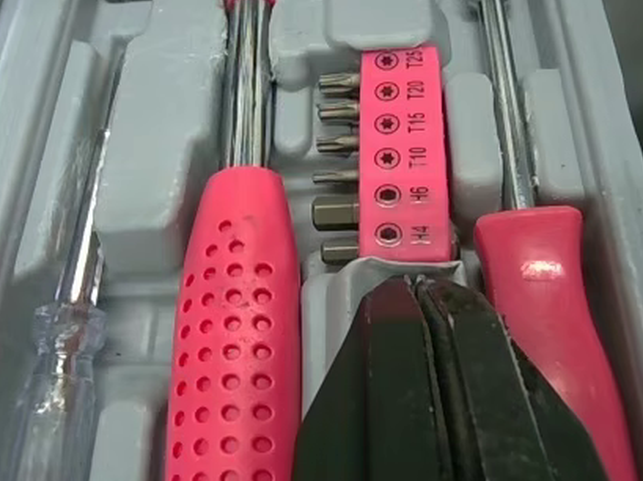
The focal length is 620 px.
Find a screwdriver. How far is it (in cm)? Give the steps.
Position in the image: (529, 244)
Edges: (479, 252), (580, 230)
Apparent size = √((580 - 479)² + (252 - 230)²) = 103 px
Real size ≈ 1.6 cm
Depth = focal length × real size / apparent size = 620 × 1.6 / 103 = 9.6 cm
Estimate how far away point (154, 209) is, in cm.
10.3
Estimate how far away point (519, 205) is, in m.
0.102
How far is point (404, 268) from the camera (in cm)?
9.3
